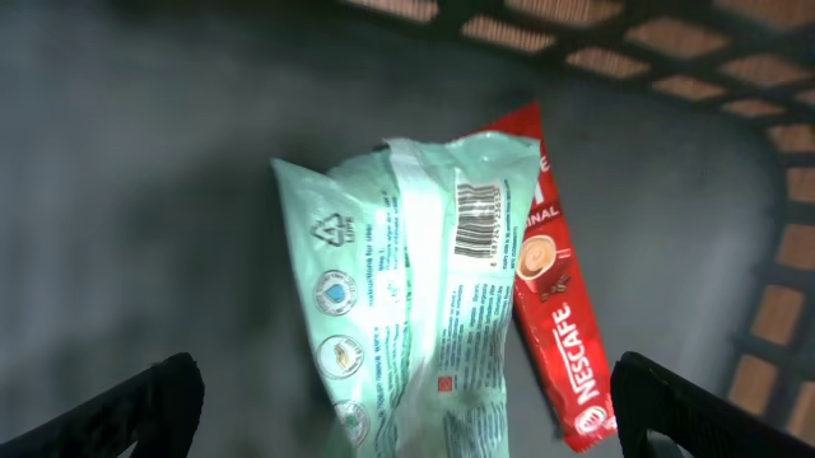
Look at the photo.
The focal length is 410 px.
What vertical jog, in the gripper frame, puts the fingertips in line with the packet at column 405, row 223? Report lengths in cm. 2.3 centimeters up.
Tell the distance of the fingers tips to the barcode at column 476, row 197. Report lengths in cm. 5.7 centimeters.
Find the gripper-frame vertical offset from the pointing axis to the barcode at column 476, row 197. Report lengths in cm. 2.6 centimeters up.
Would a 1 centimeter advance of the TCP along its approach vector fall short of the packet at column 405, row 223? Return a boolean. True
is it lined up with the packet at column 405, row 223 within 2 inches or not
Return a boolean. True
